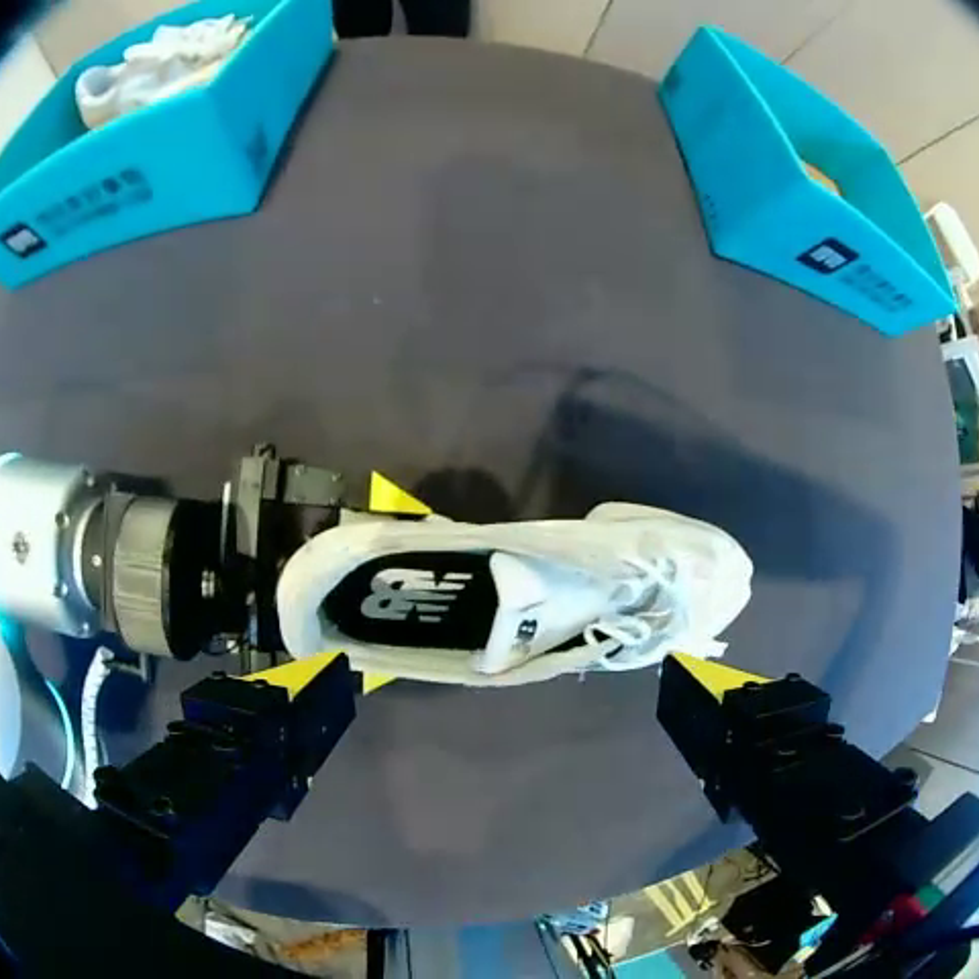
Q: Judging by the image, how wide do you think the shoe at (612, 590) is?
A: 72 mm.
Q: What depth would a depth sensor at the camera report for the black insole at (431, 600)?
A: 230 mm.
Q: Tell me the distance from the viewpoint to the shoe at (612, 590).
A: 203 mm.
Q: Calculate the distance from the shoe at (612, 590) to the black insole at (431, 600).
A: 98 mm.
